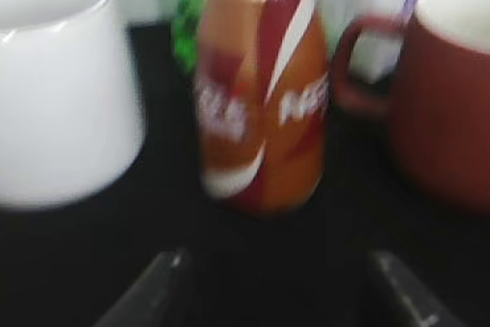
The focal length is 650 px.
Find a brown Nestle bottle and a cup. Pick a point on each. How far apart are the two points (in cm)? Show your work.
Brown Nestle bottle: at (262, 69), depth ≈ 24.7 cm
Cup: at (20, 40), depth ≈ 25.3 cm
Gap in the image plane ≈ 9.4 cm
Depth gap = 25.3 - 24.7 = 0.6 cm
Straight-line distance = sqrt(gap in the image plane^2 + depth gap^2) = sqrt(9.4^2 + 0.6^2) = 9.4 cm
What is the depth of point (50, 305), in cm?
24.6
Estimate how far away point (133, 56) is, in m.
0.41
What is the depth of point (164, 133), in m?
0.34
